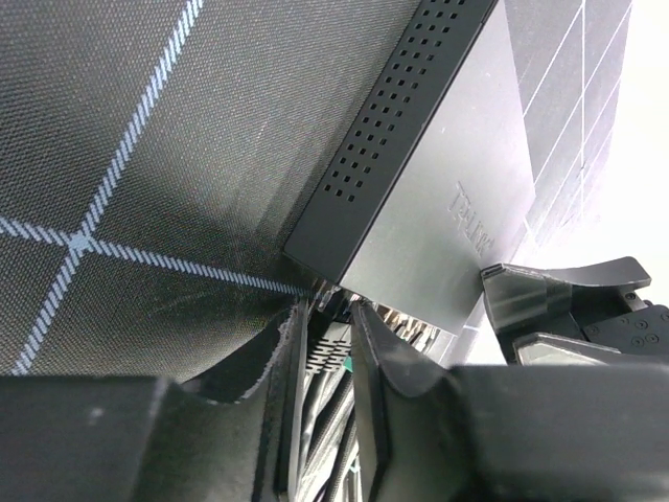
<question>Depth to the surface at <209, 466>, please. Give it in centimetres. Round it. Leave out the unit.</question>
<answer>4</answer>
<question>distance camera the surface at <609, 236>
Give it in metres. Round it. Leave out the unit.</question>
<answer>0.91</answer>
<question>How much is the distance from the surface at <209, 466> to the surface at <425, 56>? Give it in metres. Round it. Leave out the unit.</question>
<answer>0.12</answer>
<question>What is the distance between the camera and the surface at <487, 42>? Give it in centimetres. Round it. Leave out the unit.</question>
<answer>12</answer>
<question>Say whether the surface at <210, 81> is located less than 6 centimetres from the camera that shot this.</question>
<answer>nope</answer>
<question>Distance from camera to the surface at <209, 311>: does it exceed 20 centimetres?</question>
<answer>nope</answer>
